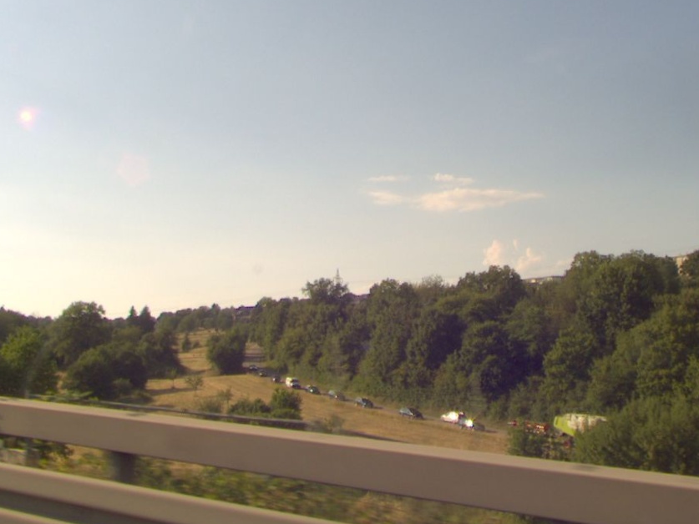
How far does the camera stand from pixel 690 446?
1628 inches

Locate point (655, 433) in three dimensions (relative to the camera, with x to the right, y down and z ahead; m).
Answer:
(15.65, 8.47, 42.19)

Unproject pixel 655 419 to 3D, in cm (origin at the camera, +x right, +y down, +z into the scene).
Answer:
(1547, 768, 4173)

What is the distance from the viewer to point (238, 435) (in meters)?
67.2

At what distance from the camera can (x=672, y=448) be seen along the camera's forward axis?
135ft

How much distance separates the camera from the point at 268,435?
66789 mm

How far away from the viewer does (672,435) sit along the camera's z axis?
41.0 metres

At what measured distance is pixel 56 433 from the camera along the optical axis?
2258 inches

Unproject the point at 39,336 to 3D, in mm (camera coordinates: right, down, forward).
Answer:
(-21780, 5007, 57196)

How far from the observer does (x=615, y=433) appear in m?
43.1

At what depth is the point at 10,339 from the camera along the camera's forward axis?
57.5m

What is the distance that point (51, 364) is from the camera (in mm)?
56810
